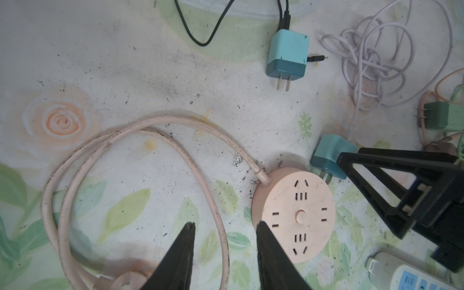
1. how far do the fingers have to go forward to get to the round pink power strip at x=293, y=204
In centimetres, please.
7.4 cm
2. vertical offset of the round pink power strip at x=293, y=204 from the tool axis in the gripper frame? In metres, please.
0.059 m down
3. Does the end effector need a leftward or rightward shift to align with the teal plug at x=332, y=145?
right
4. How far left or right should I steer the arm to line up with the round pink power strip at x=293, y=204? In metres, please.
0.077 m to the right
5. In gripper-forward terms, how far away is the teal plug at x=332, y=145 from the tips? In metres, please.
0.119 m
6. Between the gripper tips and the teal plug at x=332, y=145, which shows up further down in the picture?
the gripper tips
